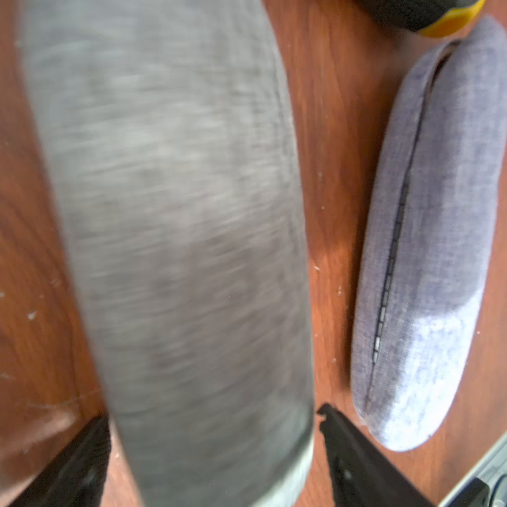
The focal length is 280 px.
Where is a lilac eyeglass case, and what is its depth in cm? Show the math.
Position in the image: (435, 241)
Opposite edges: (395, 451), (460, 39)
Span in the image = √((460 - 395)² + (451 - 39)²) = 417 px
Physical span ≈ 15.5 cm
Distance from the camera = focal length · physical span / span in the image = 280 · 15.5 / 417 = 10.4 cm
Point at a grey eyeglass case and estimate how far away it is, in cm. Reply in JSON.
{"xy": [171, 220], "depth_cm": 6.4}
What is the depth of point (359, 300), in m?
0.126
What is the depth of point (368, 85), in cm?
11.2
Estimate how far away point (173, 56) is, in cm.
6.0
